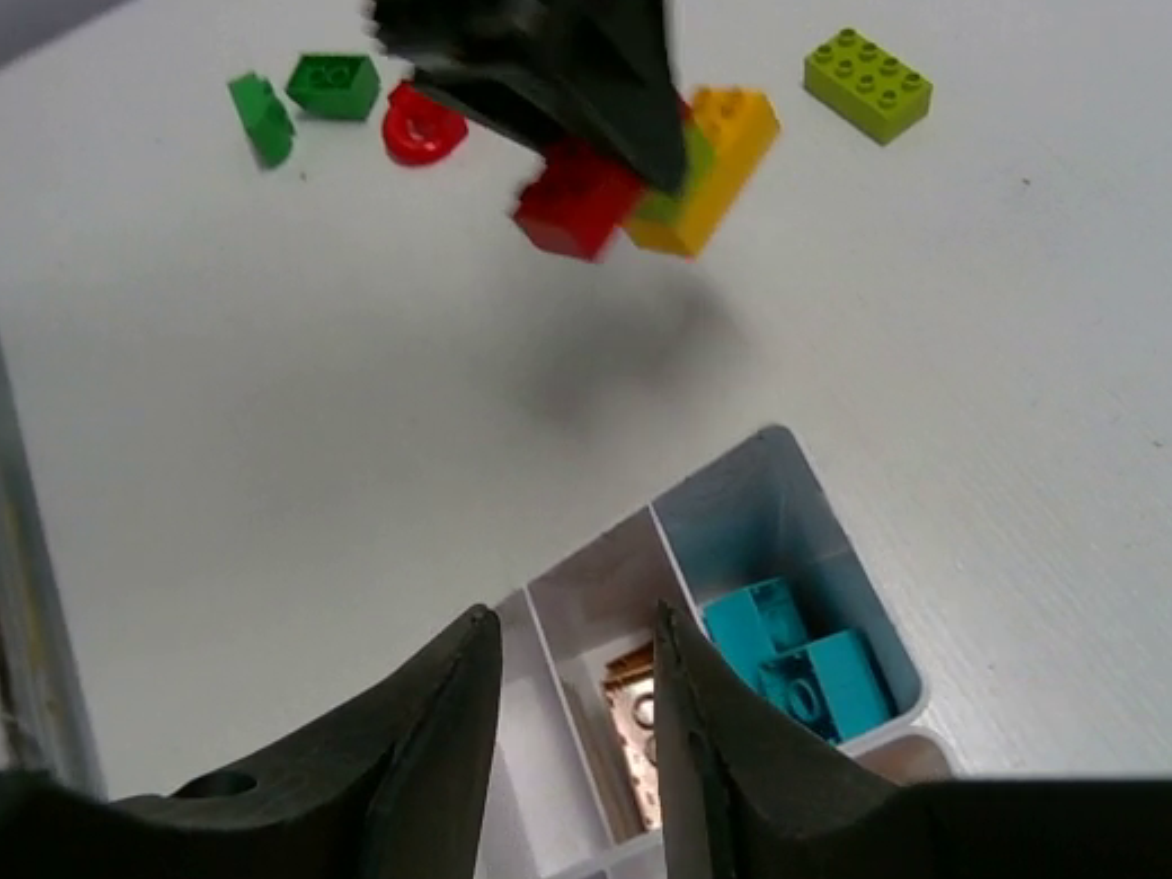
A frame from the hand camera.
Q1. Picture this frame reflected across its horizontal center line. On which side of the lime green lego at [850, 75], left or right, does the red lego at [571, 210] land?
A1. left

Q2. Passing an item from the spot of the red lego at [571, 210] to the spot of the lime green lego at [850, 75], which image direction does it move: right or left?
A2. right

